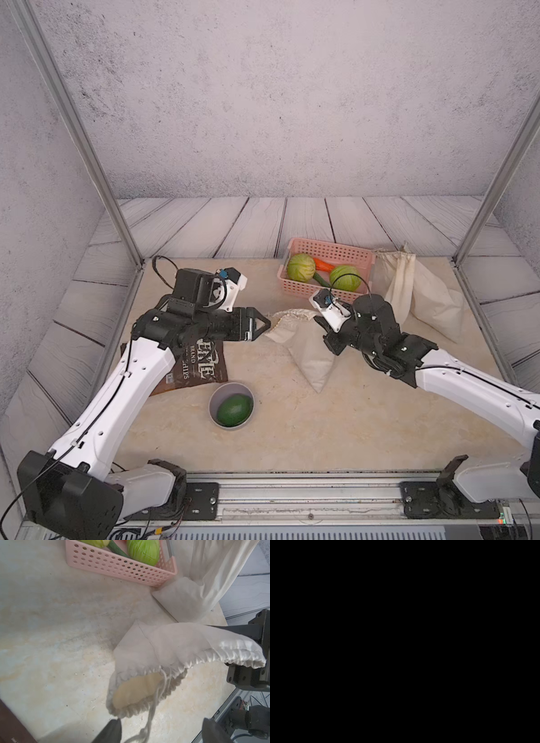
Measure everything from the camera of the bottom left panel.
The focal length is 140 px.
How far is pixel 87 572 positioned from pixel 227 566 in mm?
346

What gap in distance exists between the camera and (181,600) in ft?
1.26

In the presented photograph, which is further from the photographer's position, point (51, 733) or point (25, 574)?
point (25, 574)

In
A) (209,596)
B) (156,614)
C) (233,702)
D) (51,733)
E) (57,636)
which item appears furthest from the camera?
(233,702)

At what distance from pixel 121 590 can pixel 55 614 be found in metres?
0.17

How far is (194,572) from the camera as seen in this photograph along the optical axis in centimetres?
39.8

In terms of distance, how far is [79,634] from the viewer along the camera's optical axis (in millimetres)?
328

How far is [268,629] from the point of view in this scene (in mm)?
147

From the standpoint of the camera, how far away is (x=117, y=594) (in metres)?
0.39

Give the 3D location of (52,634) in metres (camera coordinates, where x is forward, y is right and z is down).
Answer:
(0.307, -0.160, -0.013)

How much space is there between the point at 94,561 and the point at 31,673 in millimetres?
246

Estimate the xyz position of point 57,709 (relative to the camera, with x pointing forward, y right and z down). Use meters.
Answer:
(0.281, -0.139, 0.118)

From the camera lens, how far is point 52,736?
26.8cm

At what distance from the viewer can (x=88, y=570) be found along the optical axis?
1.209ft

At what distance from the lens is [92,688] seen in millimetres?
313

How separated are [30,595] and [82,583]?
10.2 cm

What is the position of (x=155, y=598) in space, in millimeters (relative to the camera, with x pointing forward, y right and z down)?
(439, 70, -127)

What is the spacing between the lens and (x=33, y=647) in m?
0.29

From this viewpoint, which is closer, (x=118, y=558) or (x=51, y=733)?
(x=51, y=733)

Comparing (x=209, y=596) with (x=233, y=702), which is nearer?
(x=209, y=596)

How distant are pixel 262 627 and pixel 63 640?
34.4cm

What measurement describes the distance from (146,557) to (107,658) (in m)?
0.27

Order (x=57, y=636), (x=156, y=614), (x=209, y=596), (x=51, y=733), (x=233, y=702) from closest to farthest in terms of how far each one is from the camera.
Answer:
1. (x=51, y=733)
2. (x=57, y=636)
3. (x=209, y=596)
4. (x=156, y=614)
5. (x=233, y=702)
